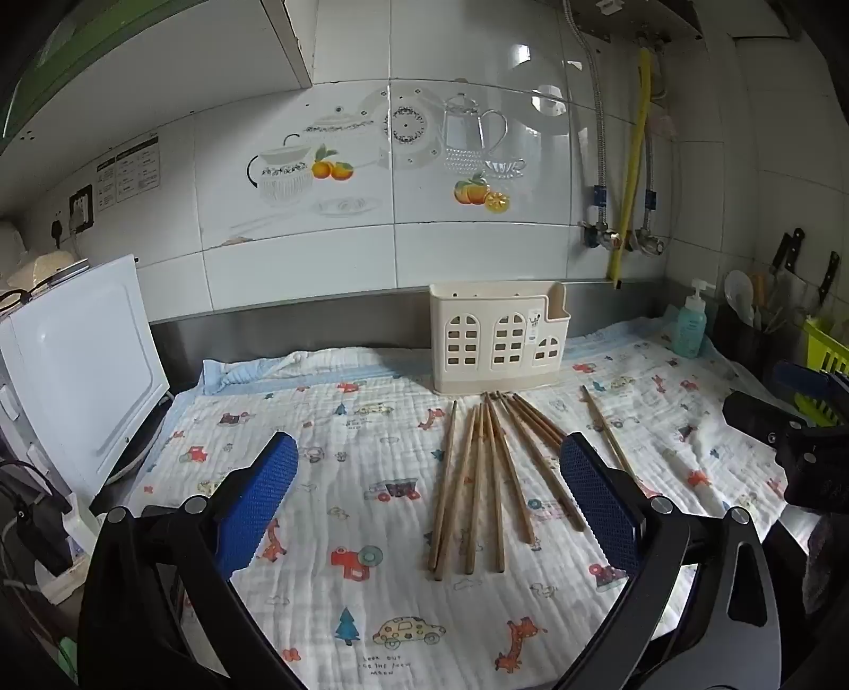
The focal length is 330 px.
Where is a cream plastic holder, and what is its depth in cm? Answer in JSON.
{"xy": [496, 336], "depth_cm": 41.6}
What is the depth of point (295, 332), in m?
0.504
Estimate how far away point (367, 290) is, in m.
0.529
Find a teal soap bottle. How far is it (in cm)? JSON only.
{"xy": [691, 317], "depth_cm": 49.4}
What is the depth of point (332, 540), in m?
0.241
